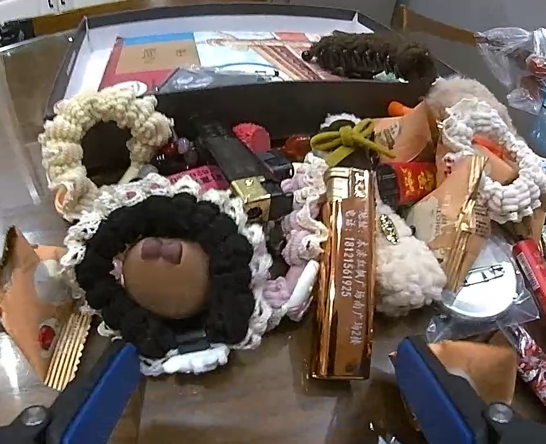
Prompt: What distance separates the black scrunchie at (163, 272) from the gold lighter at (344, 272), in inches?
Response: 2.4

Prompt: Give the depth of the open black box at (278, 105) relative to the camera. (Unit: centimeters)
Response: 19.0

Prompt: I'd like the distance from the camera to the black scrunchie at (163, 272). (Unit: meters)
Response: 0.111

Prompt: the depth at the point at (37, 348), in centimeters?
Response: 9.6

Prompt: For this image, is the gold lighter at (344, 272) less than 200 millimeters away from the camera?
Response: yes

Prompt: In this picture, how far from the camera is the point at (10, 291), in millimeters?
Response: 95

